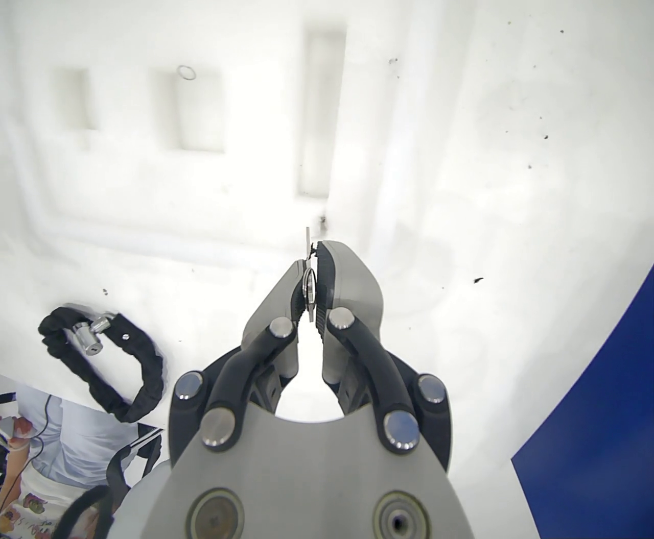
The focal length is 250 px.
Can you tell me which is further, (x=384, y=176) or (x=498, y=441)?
(x=498, y=441)

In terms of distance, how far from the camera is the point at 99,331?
0.929ft

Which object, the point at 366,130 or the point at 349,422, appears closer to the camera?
the point at 349,422

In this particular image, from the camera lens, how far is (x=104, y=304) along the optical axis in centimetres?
29.2

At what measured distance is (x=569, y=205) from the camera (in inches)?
6.70

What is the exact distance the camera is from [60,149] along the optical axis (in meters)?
0.188

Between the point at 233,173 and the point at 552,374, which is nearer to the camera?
the point at 233,173

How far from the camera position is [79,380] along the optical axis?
0.387m

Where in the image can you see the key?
[308, 241]

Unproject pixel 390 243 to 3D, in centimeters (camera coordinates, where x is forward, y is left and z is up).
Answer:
(20.5, -5.9, 1.5)

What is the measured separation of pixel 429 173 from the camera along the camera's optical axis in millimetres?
176

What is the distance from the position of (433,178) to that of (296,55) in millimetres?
123

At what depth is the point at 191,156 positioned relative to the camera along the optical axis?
182 millimetres

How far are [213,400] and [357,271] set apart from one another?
7.0 cm

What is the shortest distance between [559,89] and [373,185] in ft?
0.440

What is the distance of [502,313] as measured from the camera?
22.0 cm

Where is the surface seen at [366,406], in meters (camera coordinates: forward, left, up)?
(0.066, -0.013, -0.040)

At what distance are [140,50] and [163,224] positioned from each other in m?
0.134
